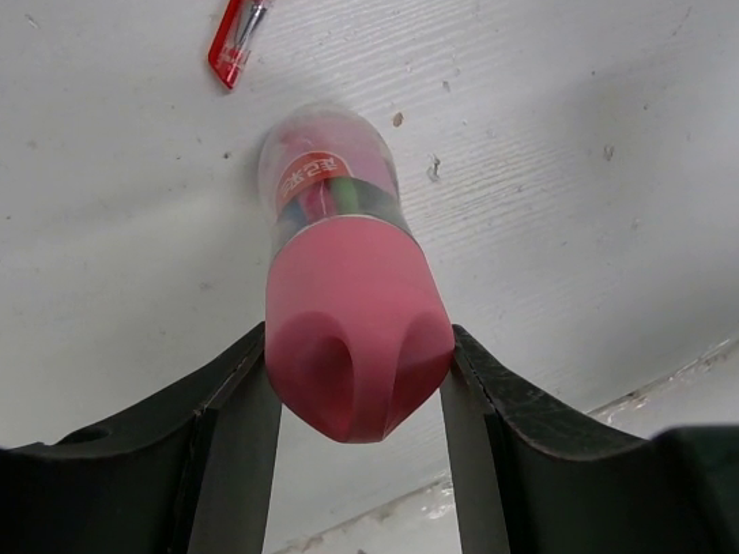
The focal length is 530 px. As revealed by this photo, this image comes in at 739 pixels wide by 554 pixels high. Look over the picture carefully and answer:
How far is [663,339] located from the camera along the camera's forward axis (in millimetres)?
315

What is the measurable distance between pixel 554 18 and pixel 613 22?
0.029 meters

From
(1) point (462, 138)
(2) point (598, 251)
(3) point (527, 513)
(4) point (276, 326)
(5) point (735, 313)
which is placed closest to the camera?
(3) point (527, 513)

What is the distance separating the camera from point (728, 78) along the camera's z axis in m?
0.253

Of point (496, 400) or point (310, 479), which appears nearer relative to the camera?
point (496, 400)

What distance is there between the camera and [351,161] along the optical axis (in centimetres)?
15.7

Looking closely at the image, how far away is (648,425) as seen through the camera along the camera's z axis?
34.1 centimetres

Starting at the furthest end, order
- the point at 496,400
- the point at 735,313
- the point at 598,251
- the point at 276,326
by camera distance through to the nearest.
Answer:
the point at 735,313 → the point at 598,251 → the point at 276,326 → the point at 496,400

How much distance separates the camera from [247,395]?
0.106m

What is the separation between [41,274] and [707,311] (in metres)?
0.349

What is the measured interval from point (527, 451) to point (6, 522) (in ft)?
0.170

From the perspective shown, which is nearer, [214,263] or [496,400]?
[496,400]

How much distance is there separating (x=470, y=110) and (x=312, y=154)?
95 millimetres

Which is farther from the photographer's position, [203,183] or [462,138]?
[462,138]

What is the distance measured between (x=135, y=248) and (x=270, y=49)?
93mm

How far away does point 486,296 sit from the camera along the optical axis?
0.267 metres

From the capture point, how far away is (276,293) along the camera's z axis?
11.7cm

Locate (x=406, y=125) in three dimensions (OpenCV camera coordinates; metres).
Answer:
(0.015, -0.063, 0.221)

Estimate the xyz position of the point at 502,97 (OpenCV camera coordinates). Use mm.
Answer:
(57, -77, 227)

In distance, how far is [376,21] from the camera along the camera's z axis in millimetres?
202

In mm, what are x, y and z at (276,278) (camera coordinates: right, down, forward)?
(-21, 0, 121)

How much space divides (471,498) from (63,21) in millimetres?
190

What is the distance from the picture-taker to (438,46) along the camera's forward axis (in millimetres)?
211
